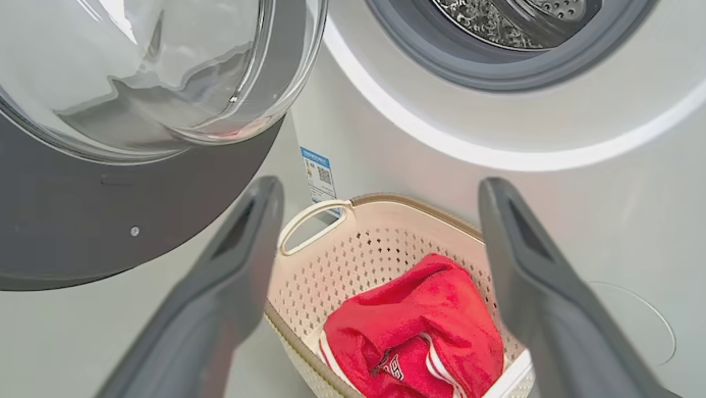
The point at (4, 197): less than 19 in from camera? True or false? true
Judge whether the clothes near (414, 351) lies more than 8.6 in away from the camera. True or false? true
So is the point at (676, 150) further from the camera than 36 in, would you say? True or false? false
Give the depth of the point at (322, 279) relative to the camera. I need it in inches. Number only. 24.6
which is nearer, the point at (72, 387) or the point at (688, 307) point at (688, 307)
What margin of depth does the point at (421, 111) have over the point at (514, 374) in inches? Number only. 5.5
what is distance between the point at (4, 197) and the clothes near (414, 351)
I need it in inches. Number only. 14.5
